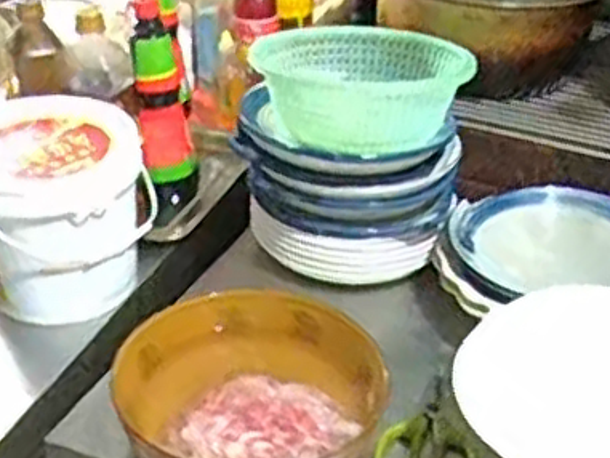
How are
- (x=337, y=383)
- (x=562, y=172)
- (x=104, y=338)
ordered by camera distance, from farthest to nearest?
(x=562, y=172) > (x=104, y=338) > (x=337, y=383)

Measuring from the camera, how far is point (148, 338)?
95.6cm

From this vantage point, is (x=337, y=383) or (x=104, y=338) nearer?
(x=337, y=383)

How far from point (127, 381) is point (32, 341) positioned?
0.199m

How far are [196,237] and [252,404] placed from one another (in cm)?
30.6

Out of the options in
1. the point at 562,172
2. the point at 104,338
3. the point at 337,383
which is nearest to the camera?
the point at 337,383

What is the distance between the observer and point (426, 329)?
1.119 m

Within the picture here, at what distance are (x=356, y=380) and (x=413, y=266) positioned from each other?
0.199 metres

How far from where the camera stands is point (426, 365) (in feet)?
3.561

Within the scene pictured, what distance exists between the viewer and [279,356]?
1018mm

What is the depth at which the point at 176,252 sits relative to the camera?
1.185 m

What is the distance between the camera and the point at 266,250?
1202 mm

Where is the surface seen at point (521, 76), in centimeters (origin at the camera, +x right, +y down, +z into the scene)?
(30.1, -21.3, 137.2)

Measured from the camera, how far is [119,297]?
111.8 centimetres

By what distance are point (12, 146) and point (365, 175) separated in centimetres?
39.3

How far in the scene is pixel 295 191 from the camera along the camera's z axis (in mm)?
1141

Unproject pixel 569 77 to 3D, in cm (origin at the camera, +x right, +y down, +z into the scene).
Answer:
(36.6, -21.0, 136.6)

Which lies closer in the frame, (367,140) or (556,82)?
(367,140)

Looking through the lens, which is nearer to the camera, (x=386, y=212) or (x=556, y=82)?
(x=386, y=212)

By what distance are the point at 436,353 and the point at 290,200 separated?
0.241m

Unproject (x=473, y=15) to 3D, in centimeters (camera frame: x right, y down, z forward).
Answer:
(22.3, -28.4, 130.6)

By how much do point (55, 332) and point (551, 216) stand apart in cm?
61.0

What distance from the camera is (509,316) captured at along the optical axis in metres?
1.055
